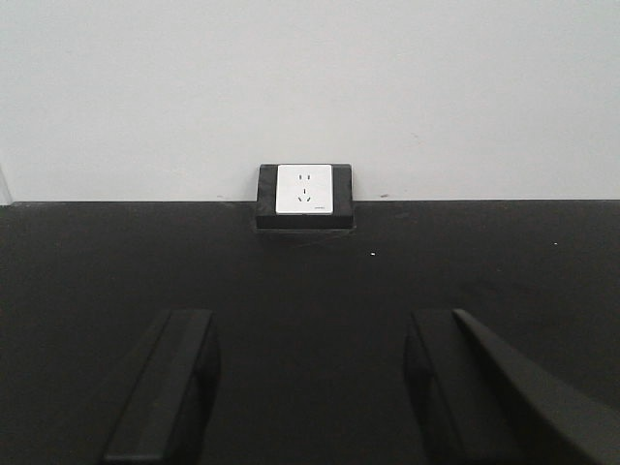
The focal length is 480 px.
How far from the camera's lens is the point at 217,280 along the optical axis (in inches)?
24.56

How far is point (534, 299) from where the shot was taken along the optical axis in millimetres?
583

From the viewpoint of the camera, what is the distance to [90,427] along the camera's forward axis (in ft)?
0.251

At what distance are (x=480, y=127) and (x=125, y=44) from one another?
53.4 centimetres

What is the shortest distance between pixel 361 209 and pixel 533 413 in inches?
27.62

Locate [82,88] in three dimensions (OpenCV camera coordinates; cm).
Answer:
(-33.7, -19.0, 71.4)

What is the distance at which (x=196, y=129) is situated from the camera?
74.3 centimetres

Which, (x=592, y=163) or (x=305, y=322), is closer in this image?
(x=305, y=322)

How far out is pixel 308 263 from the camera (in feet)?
2.136

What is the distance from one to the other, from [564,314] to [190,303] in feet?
1.448

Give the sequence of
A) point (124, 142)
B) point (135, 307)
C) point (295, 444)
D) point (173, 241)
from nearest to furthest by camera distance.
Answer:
point (295, 444), point (135, 307), point (173, 241), point (124, 142)

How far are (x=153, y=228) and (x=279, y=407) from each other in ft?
1.261

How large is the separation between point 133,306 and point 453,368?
55.4 cm

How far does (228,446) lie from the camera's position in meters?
0.425

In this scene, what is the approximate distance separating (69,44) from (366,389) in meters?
0.610

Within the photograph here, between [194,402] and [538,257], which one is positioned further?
[538,257]

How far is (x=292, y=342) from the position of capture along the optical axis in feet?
1.738

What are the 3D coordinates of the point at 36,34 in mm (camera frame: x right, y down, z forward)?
(-384, -256, 675)

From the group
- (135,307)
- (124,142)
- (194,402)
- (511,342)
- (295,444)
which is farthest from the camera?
(124,142)

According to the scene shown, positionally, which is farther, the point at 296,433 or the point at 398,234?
the point at 398,234

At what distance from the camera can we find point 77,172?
2.578 feet

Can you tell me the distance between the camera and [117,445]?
0.072 m

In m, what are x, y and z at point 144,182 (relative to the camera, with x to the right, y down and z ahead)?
(-0.273, -0.056, 0.793)
